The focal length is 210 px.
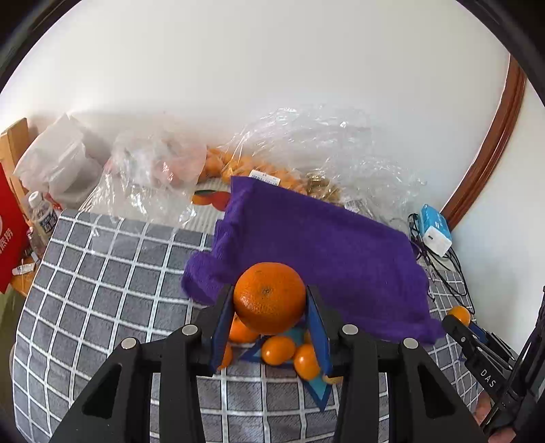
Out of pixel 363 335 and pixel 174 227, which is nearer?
pixel 363 335

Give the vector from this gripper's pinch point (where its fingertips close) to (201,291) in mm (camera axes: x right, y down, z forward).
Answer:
(-74, 24, 84)

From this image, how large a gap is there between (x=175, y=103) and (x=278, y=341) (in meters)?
0.462

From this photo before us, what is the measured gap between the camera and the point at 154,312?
19.5 cm

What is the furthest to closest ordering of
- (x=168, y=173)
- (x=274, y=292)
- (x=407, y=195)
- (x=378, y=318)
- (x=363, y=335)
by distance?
(x=407, y=195) → (x=168, y=173) → (x=378, y=318) → (x=274, y=292) → (x=363, y=335)

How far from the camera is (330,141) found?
0.378 metres

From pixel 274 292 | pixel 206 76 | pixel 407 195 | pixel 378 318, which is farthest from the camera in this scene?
pixel 407 195

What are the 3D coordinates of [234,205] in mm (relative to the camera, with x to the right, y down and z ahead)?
(-50, -44, 293)

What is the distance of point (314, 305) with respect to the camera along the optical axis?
0.097 m

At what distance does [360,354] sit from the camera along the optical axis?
0.060 meters

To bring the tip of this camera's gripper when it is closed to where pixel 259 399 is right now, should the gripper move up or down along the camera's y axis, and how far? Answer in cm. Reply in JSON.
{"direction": "down", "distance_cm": 12.6}

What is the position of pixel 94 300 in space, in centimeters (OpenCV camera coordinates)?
(-20.5, 7.5, 17.3)

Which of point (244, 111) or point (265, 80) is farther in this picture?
point (244, 111)

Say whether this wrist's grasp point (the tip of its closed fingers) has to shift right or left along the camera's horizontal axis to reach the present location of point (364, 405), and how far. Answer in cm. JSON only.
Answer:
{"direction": "right", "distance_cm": 2.7}

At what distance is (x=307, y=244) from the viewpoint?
319 mm

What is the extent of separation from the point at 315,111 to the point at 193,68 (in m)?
0.258

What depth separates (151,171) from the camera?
10.71 inches

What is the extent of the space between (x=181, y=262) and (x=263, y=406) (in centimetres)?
19.1

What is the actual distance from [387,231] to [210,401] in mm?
394

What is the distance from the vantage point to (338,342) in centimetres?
7.1

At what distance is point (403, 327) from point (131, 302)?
34.1 centimetres

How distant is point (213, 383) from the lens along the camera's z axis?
16.4cm

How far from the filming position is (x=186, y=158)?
311 millimetres

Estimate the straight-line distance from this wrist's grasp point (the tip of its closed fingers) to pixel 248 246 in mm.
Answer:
157

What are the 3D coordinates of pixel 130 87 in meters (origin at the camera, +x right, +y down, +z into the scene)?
(-0.305, -0.328, 0.296)

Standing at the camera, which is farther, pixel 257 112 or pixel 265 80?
pixel 257 112

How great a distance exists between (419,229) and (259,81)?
1.780 feet
